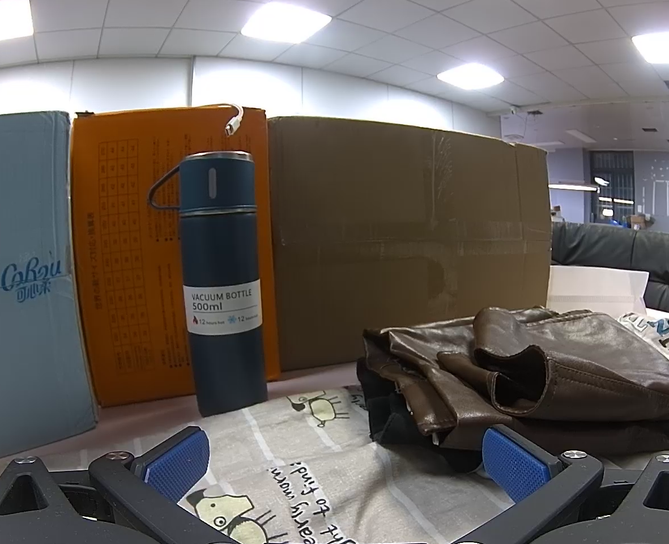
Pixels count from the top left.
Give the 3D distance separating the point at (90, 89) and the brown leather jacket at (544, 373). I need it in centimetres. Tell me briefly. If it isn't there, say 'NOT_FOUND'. I'd say 405.1 centimetres.
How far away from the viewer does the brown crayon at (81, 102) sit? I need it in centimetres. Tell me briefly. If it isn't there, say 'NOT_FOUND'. NOT_FOUND
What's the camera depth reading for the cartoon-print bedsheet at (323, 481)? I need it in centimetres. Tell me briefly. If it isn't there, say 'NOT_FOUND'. The depth is 20.3 centimetres.
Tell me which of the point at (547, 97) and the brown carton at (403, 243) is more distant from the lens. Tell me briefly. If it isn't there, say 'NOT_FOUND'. The farther one is the point at (547, 97).
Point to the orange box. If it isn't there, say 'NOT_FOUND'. (131, 254)
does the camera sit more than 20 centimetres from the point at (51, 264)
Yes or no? Yes.
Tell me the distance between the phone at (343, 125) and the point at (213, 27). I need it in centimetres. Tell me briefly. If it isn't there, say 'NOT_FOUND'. NOT_FOUND
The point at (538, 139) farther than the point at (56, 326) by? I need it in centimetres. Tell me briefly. Something like 509.8 centimetres.
